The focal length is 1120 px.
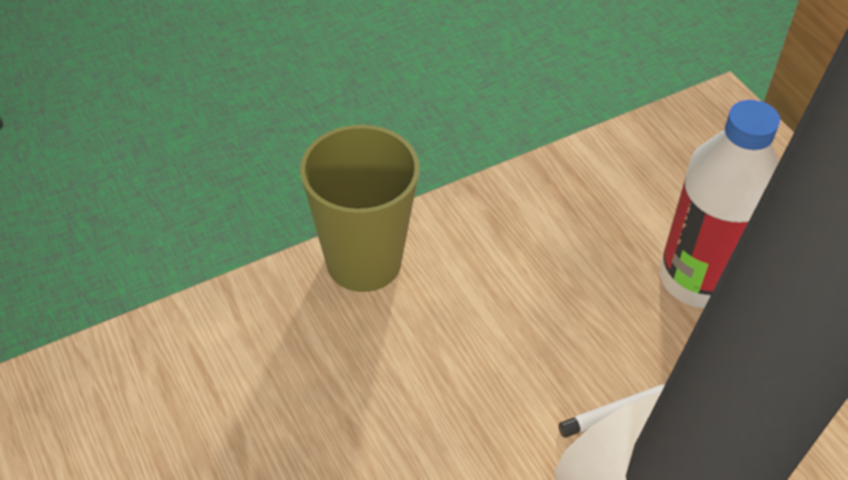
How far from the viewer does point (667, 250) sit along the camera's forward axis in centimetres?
76.5

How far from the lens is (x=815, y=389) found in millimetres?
429

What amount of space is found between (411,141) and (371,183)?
1.263m

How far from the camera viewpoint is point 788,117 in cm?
98.6

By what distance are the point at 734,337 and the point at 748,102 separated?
280 millimetres

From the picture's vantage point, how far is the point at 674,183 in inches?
33.21

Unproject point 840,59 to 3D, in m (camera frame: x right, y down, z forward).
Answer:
(0.133, -0.058, 0.358)

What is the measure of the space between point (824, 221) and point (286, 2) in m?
1.991

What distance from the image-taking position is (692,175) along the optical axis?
0.702 meters

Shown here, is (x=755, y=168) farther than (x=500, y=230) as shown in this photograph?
No

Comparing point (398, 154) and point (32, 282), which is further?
point (32, 282)

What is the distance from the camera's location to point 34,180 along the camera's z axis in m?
1.952

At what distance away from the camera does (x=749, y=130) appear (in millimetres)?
661

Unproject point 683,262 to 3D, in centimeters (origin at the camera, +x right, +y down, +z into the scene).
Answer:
(17.3, 1.5, 74.8)

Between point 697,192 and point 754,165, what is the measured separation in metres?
0.040

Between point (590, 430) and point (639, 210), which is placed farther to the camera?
point (639, 210)

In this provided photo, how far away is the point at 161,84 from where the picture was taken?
6.919 feet

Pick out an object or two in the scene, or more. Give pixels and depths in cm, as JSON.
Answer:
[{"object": "cup", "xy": [361, 183], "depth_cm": 77.1}]
